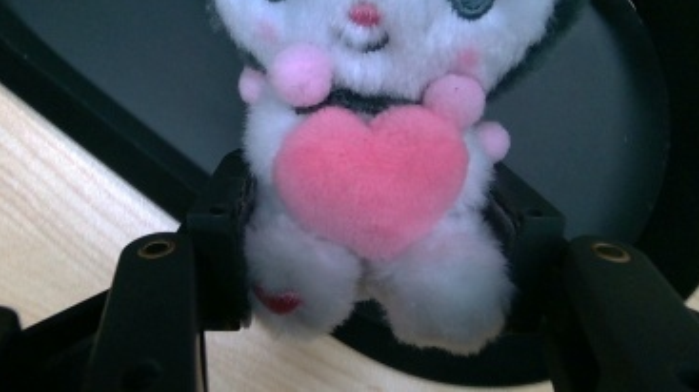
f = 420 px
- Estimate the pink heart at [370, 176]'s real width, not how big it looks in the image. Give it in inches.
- I'd estimate 1.0 in.
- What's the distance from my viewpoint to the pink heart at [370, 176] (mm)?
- About 57 mm.
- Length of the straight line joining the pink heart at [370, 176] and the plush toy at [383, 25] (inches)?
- Straight line: 0.8 in.
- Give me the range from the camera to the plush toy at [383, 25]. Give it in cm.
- It's 5.5 cm away.
